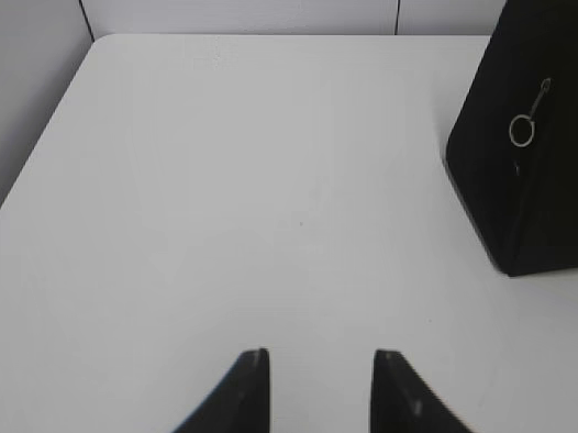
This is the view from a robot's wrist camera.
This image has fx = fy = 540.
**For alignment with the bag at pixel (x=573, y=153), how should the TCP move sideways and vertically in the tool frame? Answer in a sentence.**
You point straight at the bag at pixel (x=573, y=153) after moving 15.1 cm right and 0.9 cm up.

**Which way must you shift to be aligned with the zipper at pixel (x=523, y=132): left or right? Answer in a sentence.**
From the hand's current position, the zipper at pixel (x=523, y=132) is to the right.

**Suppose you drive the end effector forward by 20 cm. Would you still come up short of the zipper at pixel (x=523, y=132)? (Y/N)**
Y

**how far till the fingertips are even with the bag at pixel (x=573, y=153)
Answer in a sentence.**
The axial distance from the jaws to the bag at pixel (x=573, y=153) is 21.6 cm.

